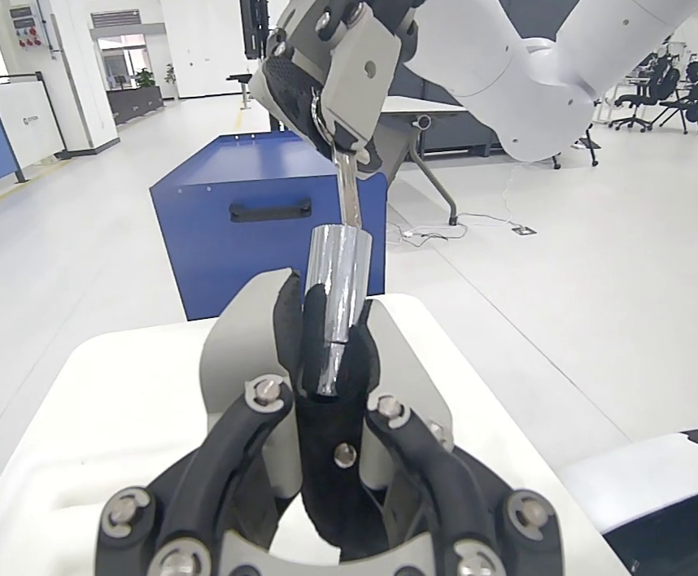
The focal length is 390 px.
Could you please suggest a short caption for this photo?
Two robot grippers handling metal parts
Does the point at (340,280) sit beyond the 270 mm mark from the camera? True or false?
False.
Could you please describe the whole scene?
In a bright indoor space with a pale floor, a gripper in the foreground holds a shiny metal cylinder while a second gripper on a white robot arm holds a thin metal piece at its top. A white surface lies beneath the near gripper, and a blue box-like unit with a black handle stands behind it. Further back there are a table, office chairs, white walls and some green plants.
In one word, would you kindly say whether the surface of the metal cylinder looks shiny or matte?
Shiny
Estimate how far the point at (340,280) lies from the key at (349,198) in the physical scene. [mm] No need to be exact. Number only.
40
